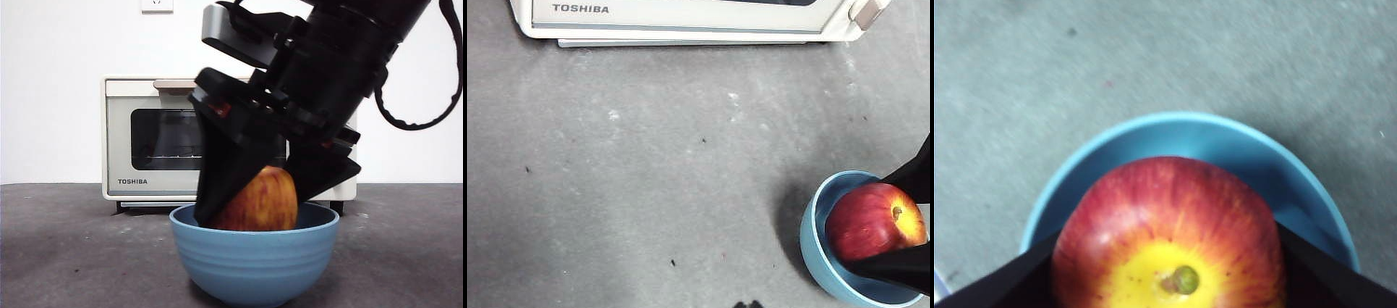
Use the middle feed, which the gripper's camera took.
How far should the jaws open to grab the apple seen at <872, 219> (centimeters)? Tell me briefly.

About 7.6 cm.

